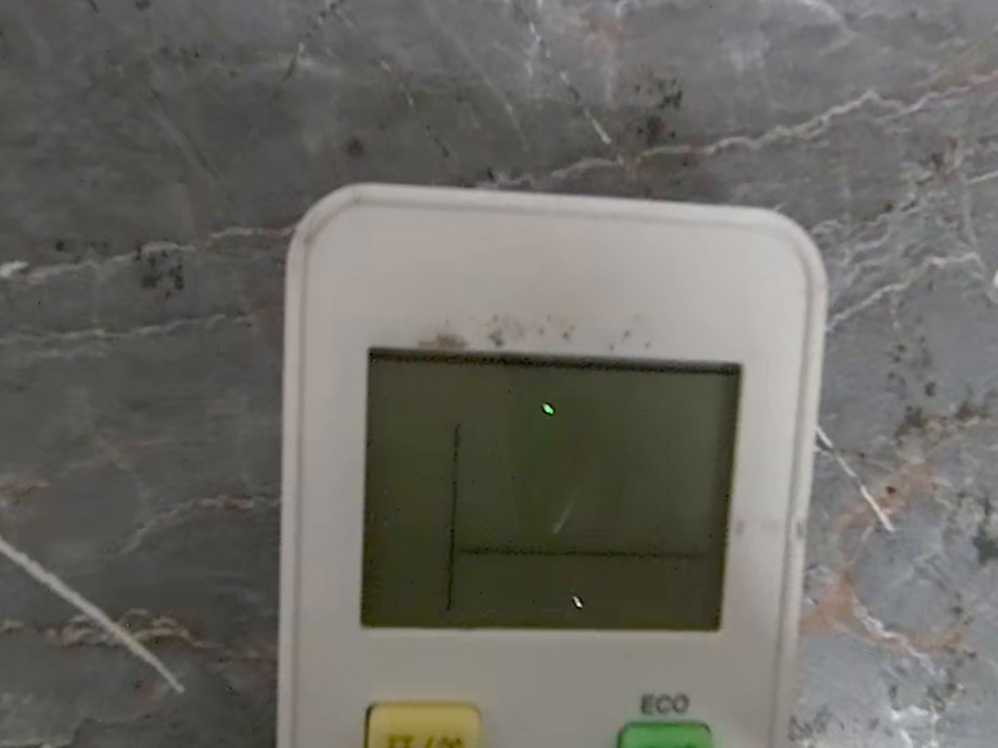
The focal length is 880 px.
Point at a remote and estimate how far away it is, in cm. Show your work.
Location: (548, 679)
Edges: (279, 698), (790, 711)
Size in pixels = √((790 − 279)² + (711 − 698)²) = 511 px
Physical size ≈ 5.5 cm
Distance = focal length × physical size / size in pixels = 880 × 5.5 / 511 = 9.5 cm
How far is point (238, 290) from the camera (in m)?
0.100
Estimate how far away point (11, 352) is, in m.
0.098
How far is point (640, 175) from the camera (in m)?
0.103
